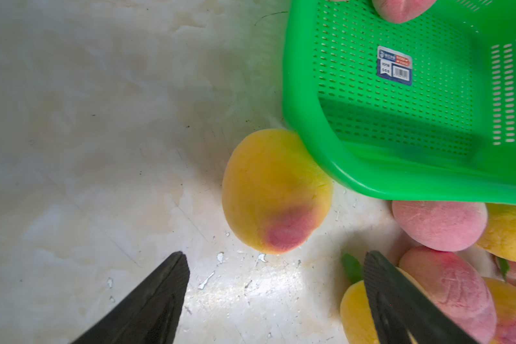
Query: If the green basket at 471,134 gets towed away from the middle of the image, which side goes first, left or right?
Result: Right.
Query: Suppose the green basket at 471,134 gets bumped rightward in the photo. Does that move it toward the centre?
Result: No.
